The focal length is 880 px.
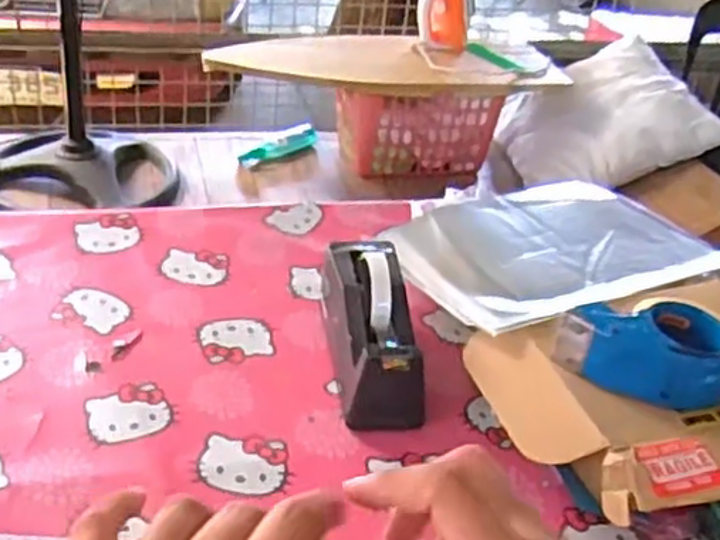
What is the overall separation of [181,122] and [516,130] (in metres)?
0.799

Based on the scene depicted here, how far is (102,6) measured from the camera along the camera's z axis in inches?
104.48

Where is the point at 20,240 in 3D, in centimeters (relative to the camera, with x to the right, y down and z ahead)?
(-40.4, -3.5, 103.3)

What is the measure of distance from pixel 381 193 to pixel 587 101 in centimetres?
54.2

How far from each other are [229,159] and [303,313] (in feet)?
3.438

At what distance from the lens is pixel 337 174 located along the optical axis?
202.7 cm

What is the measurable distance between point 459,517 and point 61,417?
1.950 feet

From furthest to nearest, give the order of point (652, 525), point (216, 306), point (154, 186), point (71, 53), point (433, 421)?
1. point (154, 186)
2. point (71, 53)
3. point (216, 306)
4. point (433, 421)
5. point (652, 525)

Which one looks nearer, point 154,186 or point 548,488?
point 548,488

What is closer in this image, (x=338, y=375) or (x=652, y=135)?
(x=338, y=375)

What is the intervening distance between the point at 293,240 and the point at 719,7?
1577mm

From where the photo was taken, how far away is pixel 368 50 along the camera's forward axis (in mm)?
1961

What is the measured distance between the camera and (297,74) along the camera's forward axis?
1.901 metres

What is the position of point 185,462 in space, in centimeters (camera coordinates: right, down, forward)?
(-15.8, 17.4, 79.0)

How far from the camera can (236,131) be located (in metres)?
2.135

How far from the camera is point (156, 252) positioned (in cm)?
105.2

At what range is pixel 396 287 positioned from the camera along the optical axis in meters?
0.878

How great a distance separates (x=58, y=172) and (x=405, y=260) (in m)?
1.036

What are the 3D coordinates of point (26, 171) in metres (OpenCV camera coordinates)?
(-0.680, -0.201, 1.771)

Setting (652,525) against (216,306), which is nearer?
(652,525)

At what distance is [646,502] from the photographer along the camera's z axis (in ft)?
2.382

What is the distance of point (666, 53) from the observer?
86.00 inches

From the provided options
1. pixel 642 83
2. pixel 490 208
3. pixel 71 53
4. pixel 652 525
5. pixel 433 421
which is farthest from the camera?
pixel 642 83
